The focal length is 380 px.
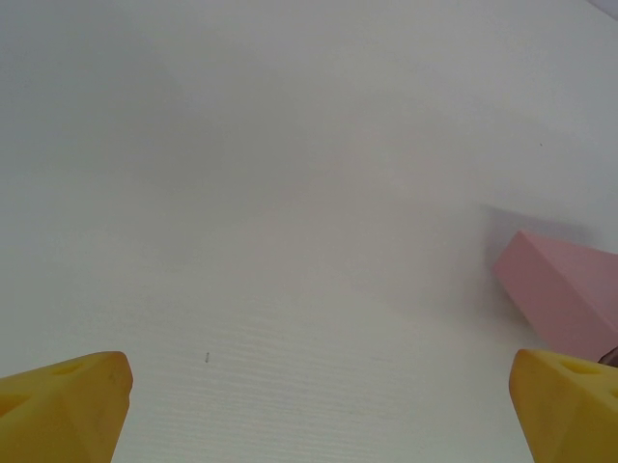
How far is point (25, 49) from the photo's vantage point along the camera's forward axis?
0.704ft

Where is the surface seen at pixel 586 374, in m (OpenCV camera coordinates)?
(0.057, 0.029, 0.076)

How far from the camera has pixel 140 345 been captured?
0.208 metres

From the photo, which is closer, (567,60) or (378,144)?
(378,144)

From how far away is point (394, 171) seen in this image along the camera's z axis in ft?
0.961

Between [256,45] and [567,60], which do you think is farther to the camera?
[567,60]

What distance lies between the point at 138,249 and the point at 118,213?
24 mm

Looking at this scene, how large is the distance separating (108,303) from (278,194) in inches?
4.75

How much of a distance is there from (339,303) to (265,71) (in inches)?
6.71

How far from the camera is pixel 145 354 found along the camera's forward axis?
209mm

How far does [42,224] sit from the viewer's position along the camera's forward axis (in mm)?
202

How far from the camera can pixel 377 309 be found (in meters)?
0.266

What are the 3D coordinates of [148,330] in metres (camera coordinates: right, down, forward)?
(-0.088, 0.055, 0.211)

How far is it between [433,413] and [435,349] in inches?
1.72

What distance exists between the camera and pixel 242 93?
0.259 meters

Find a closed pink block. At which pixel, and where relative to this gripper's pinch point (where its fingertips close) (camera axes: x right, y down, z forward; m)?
(565, 298), offset (0.153, 0.006, 0.131)

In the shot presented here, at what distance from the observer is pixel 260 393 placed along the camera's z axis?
227 millimetres

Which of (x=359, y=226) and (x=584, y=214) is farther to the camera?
(x=584, y=214)
